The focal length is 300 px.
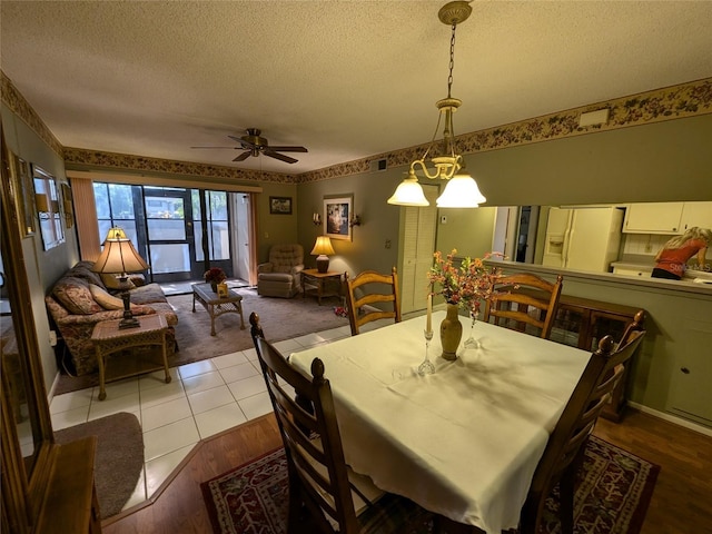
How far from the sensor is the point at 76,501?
2.58ft

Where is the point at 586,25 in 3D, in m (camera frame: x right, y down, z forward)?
(1.12, -1.17, 1.46)

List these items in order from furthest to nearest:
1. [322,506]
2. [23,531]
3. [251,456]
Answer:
[251,456] → [322,506] → [23,531]

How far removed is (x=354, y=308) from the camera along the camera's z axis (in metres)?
2.01

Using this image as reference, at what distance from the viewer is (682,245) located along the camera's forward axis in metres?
2.37

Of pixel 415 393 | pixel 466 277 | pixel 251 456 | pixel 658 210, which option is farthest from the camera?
pixel 658 210

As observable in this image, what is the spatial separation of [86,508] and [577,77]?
121 inches

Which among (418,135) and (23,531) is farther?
(418,135)

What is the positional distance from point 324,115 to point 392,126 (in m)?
0.73

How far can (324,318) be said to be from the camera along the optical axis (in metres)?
4.32

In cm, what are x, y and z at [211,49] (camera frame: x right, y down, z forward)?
(-82, -124, 171)

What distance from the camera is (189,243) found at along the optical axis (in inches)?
249

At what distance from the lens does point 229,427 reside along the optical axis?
2.10 metres

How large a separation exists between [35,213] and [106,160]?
8.81 feet

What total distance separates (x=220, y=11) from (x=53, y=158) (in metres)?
3.73

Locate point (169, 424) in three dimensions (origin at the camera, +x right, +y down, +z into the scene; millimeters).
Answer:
(-1304, 1102, 2109)

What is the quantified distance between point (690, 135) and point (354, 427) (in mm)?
2854

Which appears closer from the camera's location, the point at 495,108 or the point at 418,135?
the point at 495,108

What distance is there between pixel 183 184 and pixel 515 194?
16.8 ft

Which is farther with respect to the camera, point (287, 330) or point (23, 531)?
point (287, 330)

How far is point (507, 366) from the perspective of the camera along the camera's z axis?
1441mm

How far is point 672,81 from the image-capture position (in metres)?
2.00

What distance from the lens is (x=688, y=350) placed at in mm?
2117
